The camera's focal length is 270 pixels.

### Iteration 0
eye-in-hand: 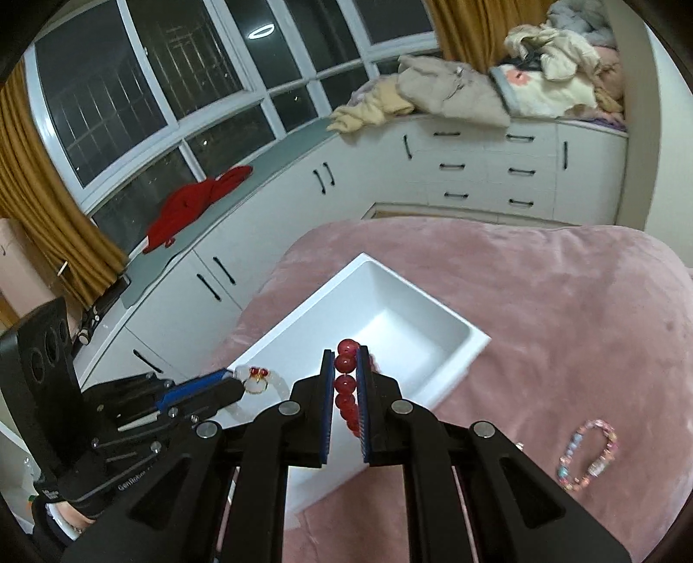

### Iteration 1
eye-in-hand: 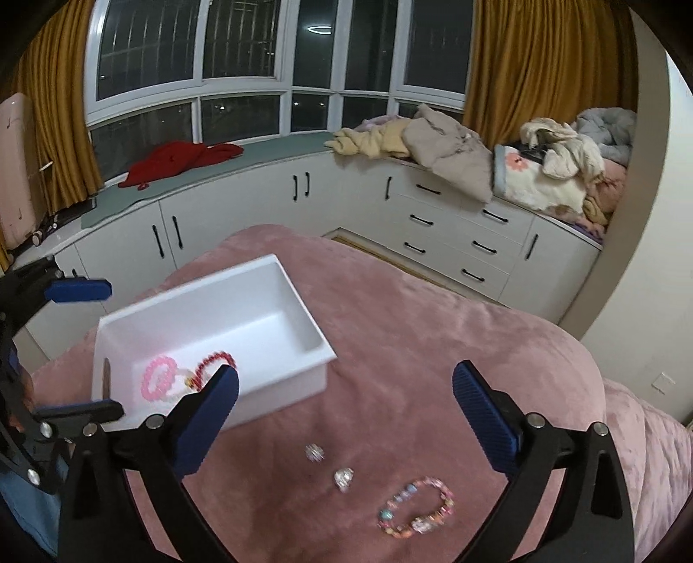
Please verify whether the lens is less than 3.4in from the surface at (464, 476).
nope
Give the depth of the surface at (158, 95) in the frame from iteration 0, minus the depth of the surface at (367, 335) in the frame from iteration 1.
19.5in
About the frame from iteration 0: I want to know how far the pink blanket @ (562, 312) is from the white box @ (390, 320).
9.6in
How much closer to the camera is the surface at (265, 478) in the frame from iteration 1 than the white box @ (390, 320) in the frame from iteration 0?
5.5in
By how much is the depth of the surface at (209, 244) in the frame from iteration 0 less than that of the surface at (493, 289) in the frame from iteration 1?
16.1in
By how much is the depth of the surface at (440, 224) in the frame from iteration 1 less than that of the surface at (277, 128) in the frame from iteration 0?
12.9in
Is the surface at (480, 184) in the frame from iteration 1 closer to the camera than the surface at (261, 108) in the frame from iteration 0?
yep
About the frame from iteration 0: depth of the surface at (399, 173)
53.5in
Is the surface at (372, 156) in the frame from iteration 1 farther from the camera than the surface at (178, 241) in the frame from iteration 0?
yep
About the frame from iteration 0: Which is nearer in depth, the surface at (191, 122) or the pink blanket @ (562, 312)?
the pink blanket @ (562, 312)
